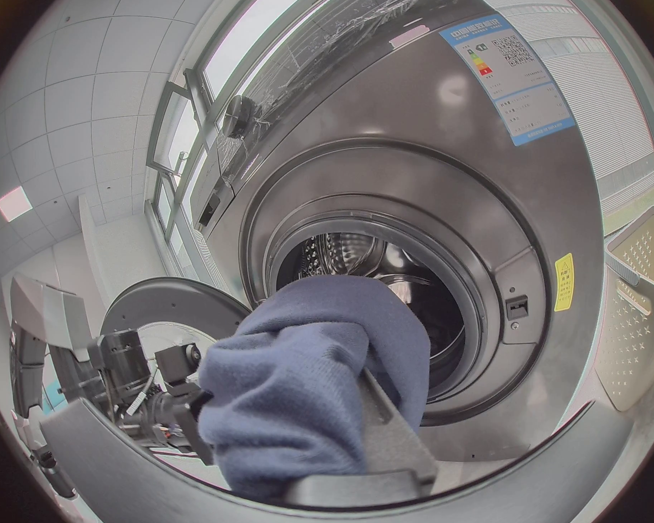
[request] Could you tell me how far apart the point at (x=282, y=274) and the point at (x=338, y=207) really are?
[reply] ~0.158 m
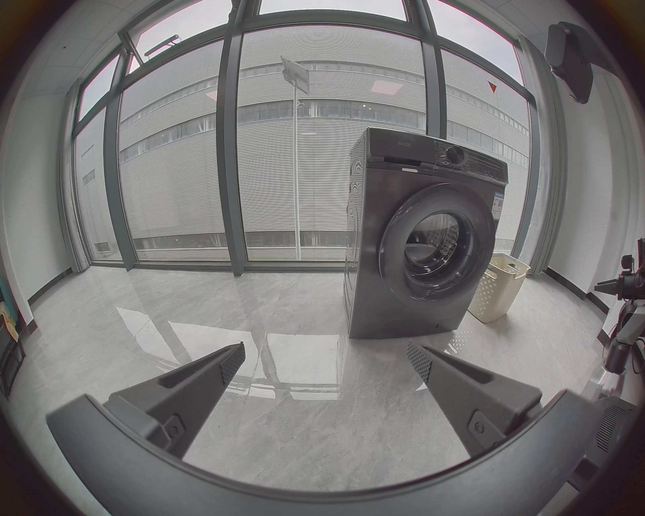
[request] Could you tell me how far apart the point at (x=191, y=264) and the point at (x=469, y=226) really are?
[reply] ~1.966 m
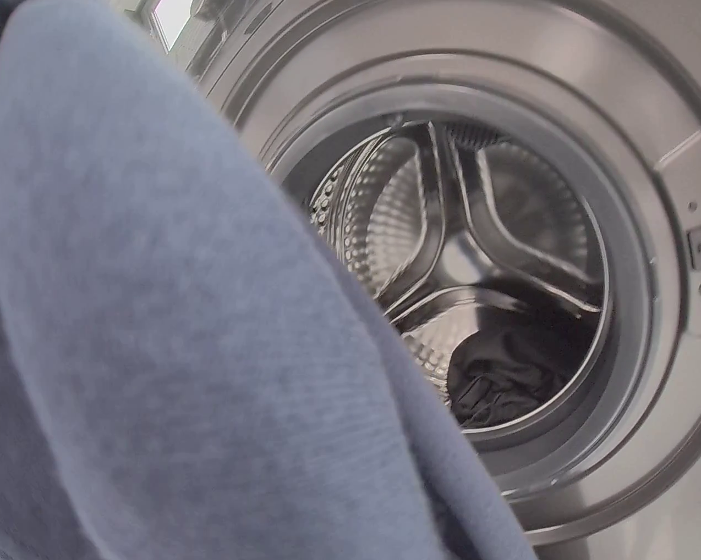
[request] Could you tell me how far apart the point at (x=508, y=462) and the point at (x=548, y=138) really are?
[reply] ~0.241 m
